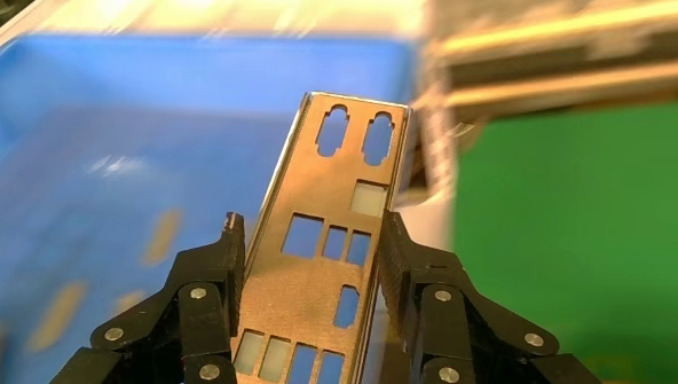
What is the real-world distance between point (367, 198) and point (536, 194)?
23.75 inches

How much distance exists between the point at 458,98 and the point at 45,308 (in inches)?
35.27

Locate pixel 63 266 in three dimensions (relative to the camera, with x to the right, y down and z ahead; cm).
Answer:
(-19.3, 5.2, 32.8)

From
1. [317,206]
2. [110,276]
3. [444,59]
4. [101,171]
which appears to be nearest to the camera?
[317,206]

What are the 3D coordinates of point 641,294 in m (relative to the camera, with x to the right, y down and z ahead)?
(0.336, 0.115, 0.581)

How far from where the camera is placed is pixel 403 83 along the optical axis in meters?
0.353

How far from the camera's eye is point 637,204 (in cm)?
67.3

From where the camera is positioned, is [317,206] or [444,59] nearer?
[317,206]

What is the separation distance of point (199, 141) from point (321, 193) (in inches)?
10.18

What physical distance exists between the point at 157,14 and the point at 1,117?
332 mm

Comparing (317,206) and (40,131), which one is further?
(40,131)

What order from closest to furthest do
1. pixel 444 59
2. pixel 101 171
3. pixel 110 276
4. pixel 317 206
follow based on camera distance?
pixel 317 206 < pixel 110 276 < pixel 101 171 < pixel 444 59

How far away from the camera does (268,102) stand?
1.402 feet

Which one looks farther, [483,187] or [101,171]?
[483,187]

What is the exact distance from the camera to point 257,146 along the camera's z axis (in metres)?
0.402

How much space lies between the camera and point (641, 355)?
0.530 m

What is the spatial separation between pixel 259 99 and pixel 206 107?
51 millimetres

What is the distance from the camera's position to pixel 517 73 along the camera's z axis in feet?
3.367

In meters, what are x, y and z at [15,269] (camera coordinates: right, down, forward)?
(-0.230, 0.055, 0.330)

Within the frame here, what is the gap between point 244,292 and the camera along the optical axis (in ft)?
0.525

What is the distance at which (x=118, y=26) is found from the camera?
67.5 centimetres

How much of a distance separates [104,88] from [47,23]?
0.347 m

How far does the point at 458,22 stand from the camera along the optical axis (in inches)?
42.94
